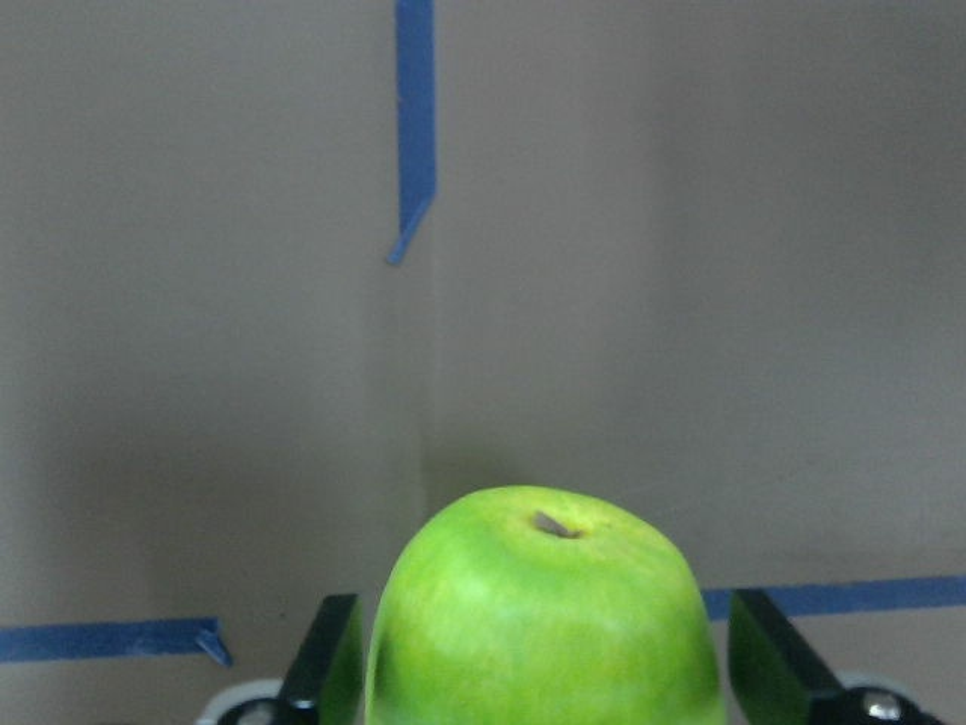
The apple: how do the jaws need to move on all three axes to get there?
0.2 cm to the left, 0.8 cm up and 1.2 cm back, relative to the hand.
